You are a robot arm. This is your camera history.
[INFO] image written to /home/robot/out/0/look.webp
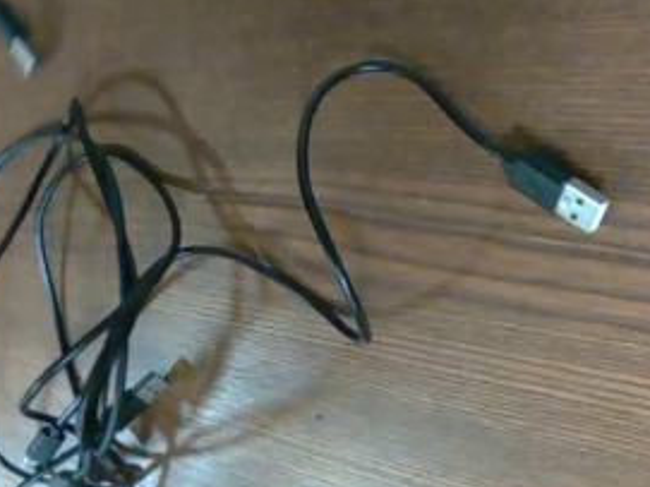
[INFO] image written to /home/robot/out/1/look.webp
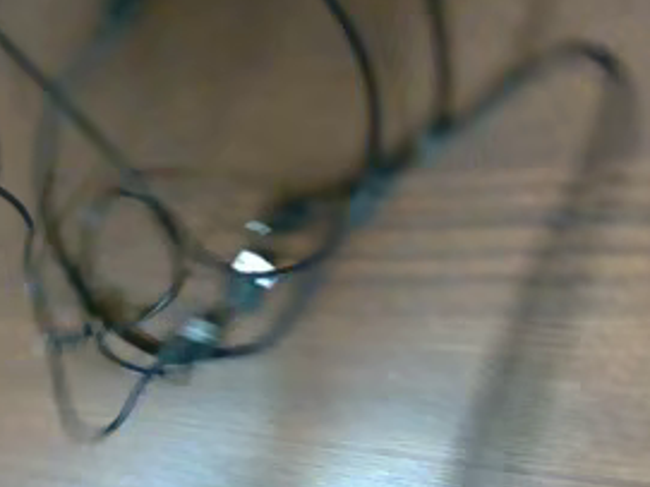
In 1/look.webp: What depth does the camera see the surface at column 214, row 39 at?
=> 31.6 centimetres.
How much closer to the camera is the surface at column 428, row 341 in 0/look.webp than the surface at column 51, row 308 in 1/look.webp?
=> 16.2 centimetres.
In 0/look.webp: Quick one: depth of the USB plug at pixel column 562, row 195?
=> 22.5 centimetres.
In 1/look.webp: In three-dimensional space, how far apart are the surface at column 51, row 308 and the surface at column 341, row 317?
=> 19.8 centimetres.
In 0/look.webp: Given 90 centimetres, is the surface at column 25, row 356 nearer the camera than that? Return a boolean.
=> True
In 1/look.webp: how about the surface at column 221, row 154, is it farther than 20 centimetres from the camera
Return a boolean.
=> True
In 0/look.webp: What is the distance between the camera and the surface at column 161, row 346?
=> 34.3 centimetres.
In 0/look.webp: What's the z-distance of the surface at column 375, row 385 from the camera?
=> 27.8 centimetres.
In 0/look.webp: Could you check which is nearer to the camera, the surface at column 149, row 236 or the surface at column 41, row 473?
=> The surface at column 149, row 236.
